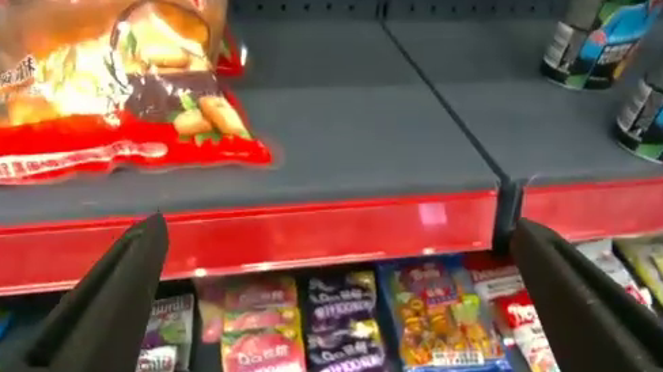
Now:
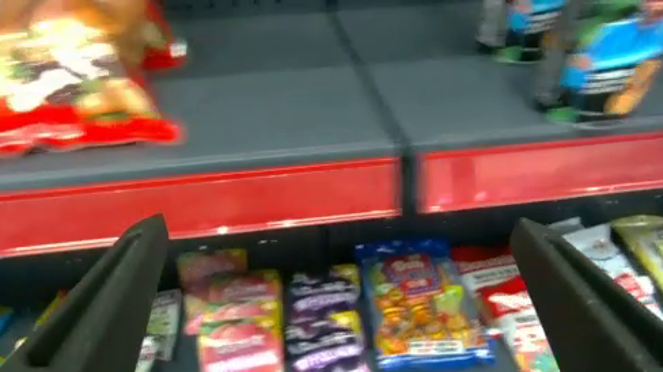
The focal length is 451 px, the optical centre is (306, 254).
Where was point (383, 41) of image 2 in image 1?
[445, 58]
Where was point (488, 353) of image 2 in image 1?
[506, 364]
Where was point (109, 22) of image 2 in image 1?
[204, 33]
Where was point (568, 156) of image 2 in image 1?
[656, 194]
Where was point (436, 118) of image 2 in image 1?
[526, 149]
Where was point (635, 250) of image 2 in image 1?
[633, 262]
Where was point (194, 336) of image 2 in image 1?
[214, 345]
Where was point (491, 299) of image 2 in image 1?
[507, 310]
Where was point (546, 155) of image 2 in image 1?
[637, 192]
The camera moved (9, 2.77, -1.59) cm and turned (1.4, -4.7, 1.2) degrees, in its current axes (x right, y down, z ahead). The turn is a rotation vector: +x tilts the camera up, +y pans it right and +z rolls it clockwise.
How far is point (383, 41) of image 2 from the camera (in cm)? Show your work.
In image 1: (445, 58)
Lens distortion: small
Corrected for the turn = (445, 58) rotated by (-1.4, 4.7, -1.2) degrees = (481, 62)
Parallax in x = 481 − 383 = 98 px
Pixels from centre = 481 − 306 = 175 px
Depth = (focal length × move right − pixels from centre × move ahead) / parallax = (451 × 9 − 175 × (-1.59)) / 98 = (4059 − (-278.25)) / 98 = 4337.25 / 98 = 44.3 cm
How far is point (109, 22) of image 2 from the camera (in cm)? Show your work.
In image 1: (204, 33)
Lens distortion: small
Corrected for the turn = (204, 33) rotated by (-1.4, 4.7, -1.2) degrees = (239, 51)
Parallax in x = 239 − 109 = 130 px
Pixels from centre = 239 − 306 = -67 px
Depth = (focal length × move right − pixels from centre × move ahead) / parallax = (451 × 9 − (-67) × (-1.59)) / 130 = (4059 − 106.53) / 130 = 3952.47 / 130 = 30.4 cm
